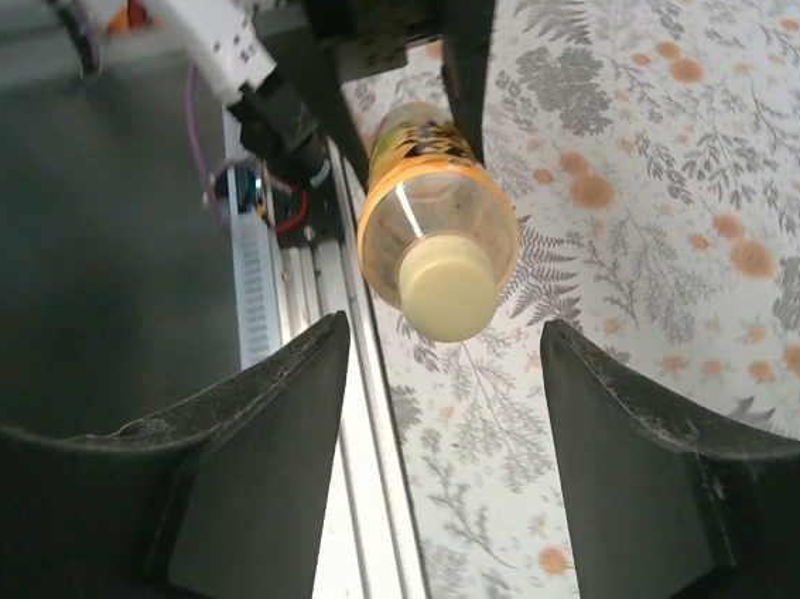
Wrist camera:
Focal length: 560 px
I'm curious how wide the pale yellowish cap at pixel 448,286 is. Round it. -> 3 centimetres.
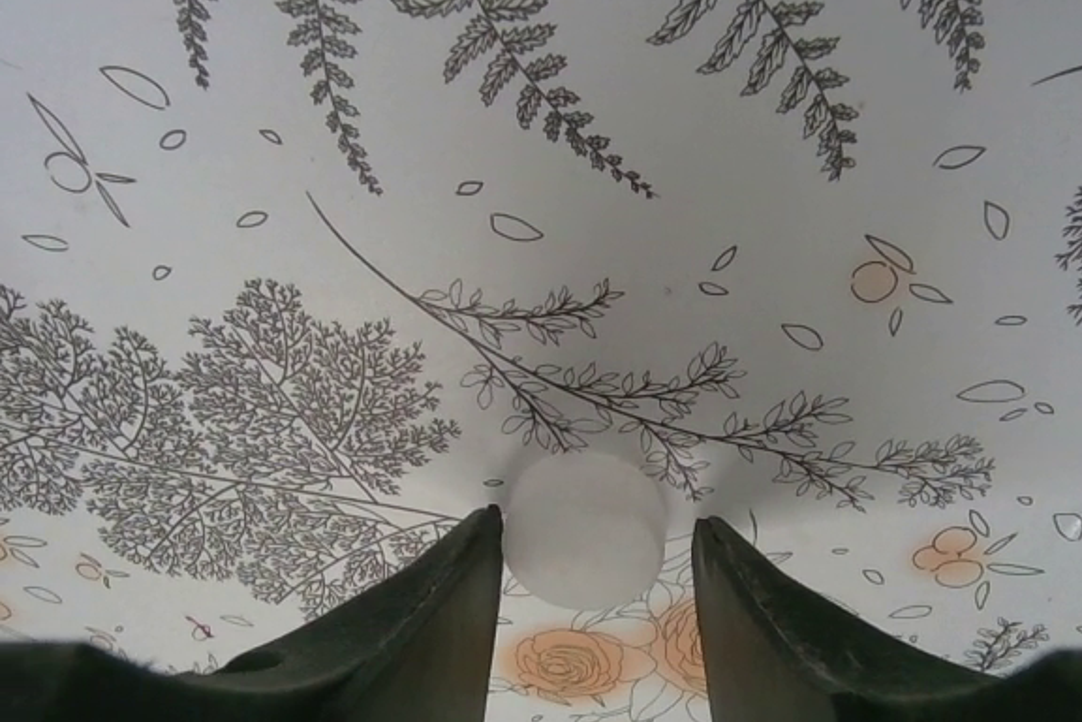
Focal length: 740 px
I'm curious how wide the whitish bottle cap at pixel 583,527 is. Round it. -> 3 centimetres.
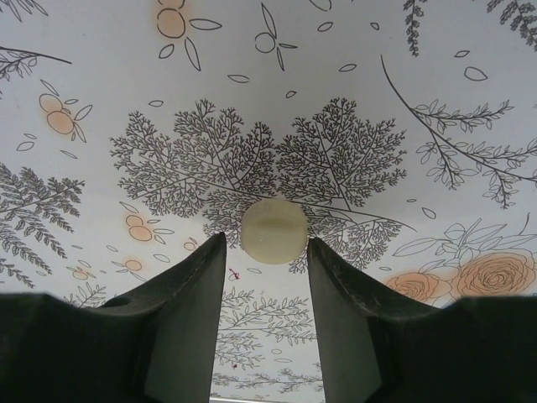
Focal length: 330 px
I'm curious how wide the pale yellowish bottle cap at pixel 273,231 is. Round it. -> 3 centimetres.
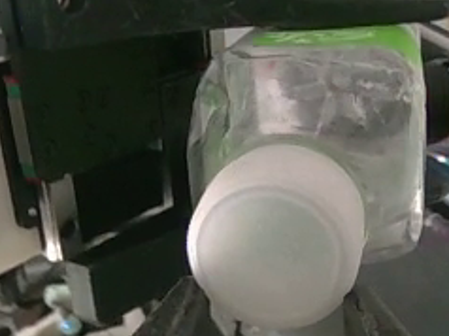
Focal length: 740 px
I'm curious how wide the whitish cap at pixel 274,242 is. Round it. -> 3 centimetres.
